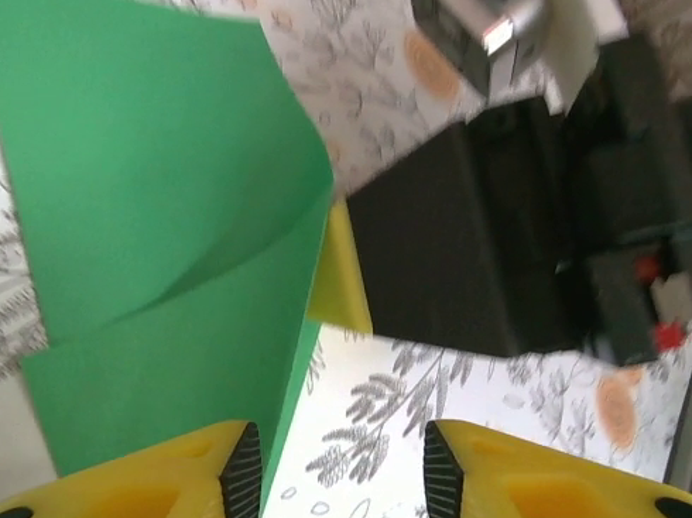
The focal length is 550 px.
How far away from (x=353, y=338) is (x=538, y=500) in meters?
0.12

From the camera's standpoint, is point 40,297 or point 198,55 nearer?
point 40,297

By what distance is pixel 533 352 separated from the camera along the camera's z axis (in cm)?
13.3

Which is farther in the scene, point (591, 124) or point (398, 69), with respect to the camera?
point (398, 69)

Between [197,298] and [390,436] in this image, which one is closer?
[197,298]

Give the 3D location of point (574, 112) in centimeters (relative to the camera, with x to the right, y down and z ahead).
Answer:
(5.5, -3.5, 13.2)

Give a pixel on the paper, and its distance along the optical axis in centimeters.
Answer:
[144, 172], 15.3 centimeters

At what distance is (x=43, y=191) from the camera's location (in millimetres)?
134

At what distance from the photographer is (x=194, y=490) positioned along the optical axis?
2.69 inches

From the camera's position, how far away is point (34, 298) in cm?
12.7

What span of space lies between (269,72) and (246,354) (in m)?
0.10

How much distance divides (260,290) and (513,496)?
9.4 centimetres

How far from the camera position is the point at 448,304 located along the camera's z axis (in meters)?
0.13

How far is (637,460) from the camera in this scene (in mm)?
293

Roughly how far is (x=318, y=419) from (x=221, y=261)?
0.186ft

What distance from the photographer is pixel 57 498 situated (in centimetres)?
6.6

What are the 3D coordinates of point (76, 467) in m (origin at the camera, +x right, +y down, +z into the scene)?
(-0.061, 0.047, 0.123)

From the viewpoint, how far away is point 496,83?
17.6 cm
